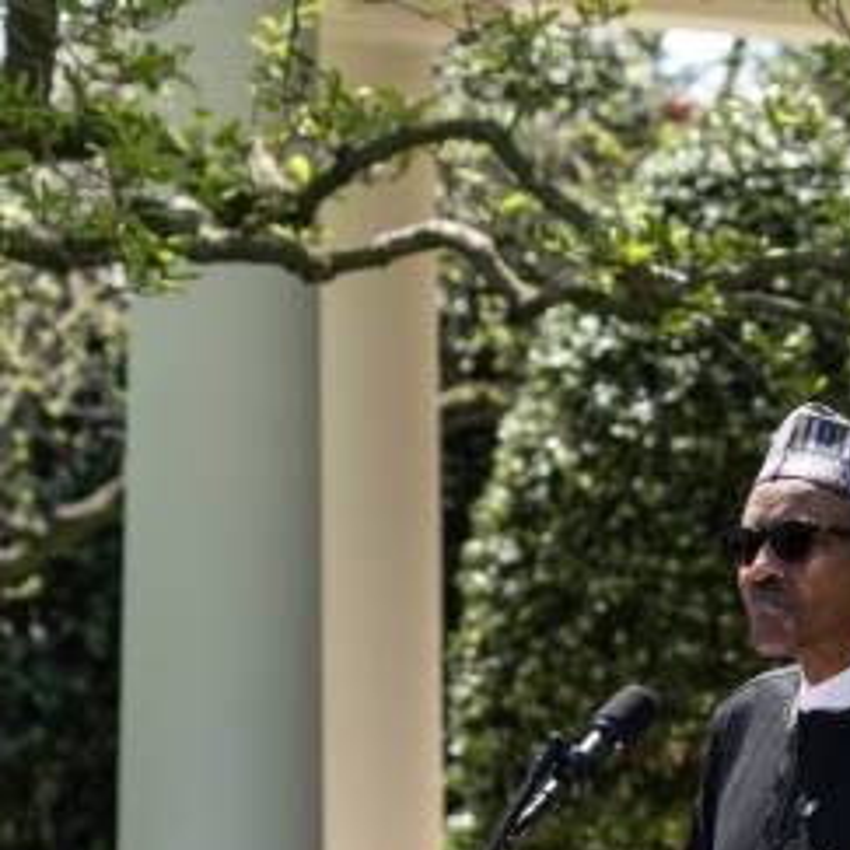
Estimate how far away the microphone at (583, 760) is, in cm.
818.7
